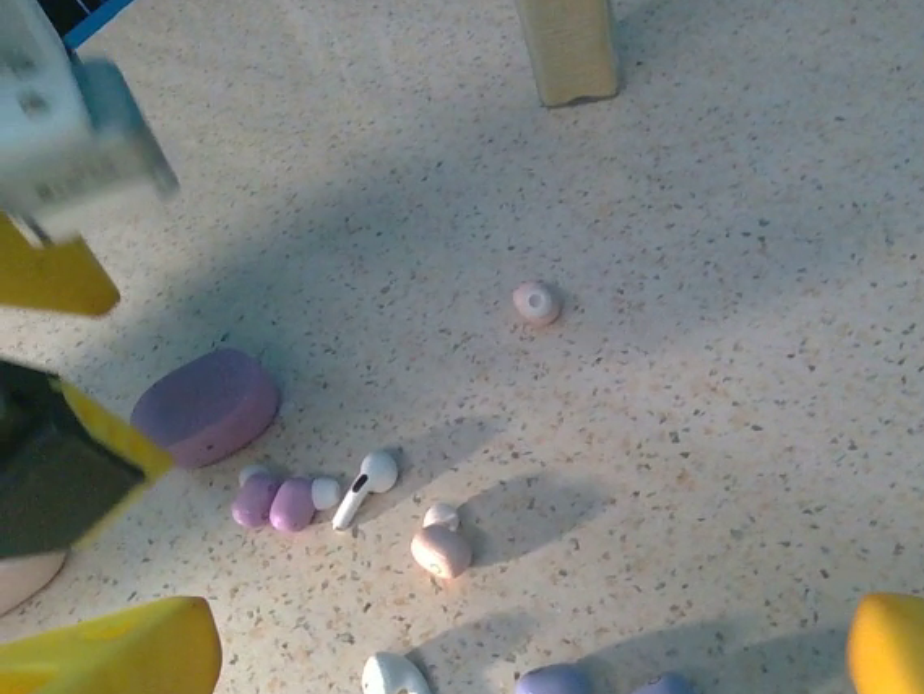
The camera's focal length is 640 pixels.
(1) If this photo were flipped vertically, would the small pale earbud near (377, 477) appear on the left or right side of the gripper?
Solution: Left.
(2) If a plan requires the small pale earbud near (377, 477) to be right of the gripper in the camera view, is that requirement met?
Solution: No.
